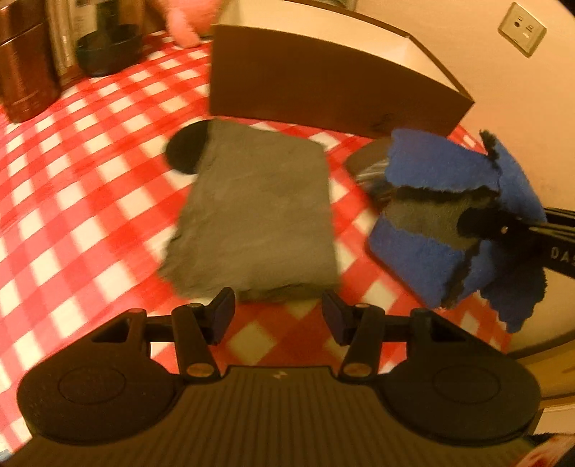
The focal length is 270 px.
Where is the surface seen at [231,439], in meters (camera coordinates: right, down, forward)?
(-0.009, 0.040, 0.039)

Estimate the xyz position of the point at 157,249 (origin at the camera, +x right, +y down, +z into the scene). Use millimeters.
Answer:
(-100, 17, 205)

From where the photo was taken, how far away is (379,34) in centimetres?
38.4

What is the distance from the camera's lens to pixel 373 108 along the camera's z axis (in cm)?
28.9

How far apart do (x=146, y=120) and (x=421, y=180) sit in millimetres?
295

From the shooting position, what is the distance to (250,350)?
0.600 ft

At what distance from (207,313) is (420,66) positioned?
1.632 feet

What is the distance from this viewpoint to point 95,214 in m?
0.204

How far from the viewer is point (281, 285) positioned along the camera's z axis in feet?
0.676

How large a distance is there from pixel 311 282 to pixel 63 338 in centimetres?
21.1

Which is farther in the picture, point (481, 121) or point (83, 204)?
point (481, 121)

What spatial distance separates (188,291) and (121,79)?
346mm

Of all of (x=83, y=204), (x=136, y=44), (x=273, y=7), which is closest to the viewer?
(x=83, y=204)

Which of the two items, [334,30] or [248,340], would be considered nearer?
[248,340]

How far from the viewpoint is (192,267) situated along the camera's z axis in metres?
0.194

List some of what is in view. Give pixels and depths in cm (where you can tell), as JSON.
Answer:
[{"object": "red-and-white checked cover", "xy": [79, 172], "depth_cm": 22.1}, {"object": "brown canister", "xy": [25, 68]}, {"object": "dark bowl", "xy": [108, 50], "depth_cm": 27.1}, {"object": "folded grey cloth", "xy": [259, 219], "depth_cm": 23.1}]

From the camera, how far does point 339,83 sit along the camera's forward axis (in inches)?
10.20

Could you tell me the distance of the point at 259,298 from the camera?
0.200m
